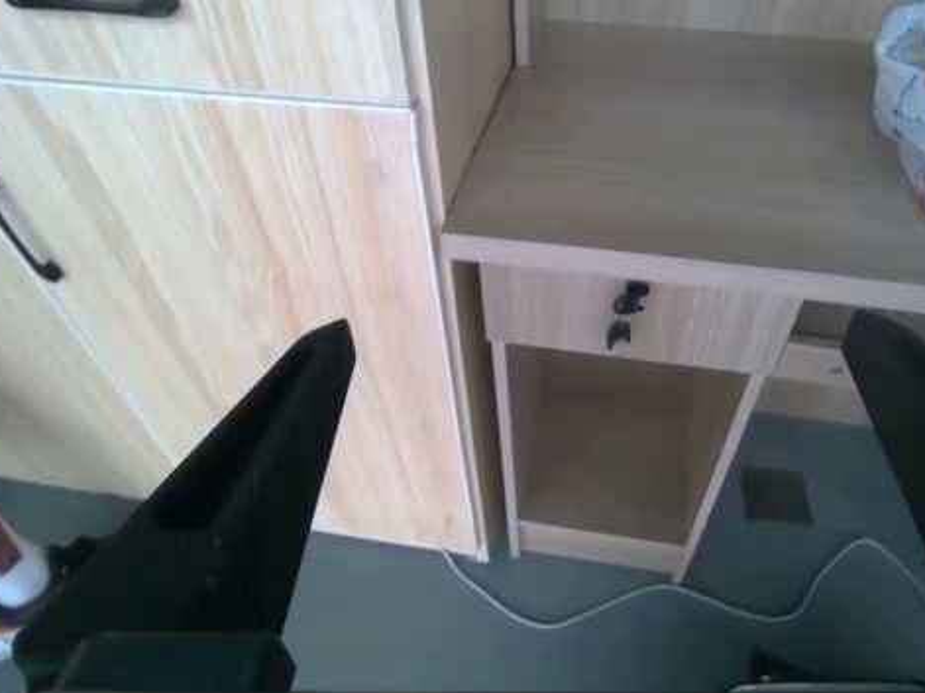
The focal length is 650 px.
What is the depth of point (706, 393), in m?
0.912
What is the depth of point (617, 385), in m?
1.131
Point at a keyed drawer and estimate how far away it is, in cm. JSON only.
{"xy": [700, 326], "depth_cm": 60.0}
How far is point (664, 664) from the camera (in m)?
0.966
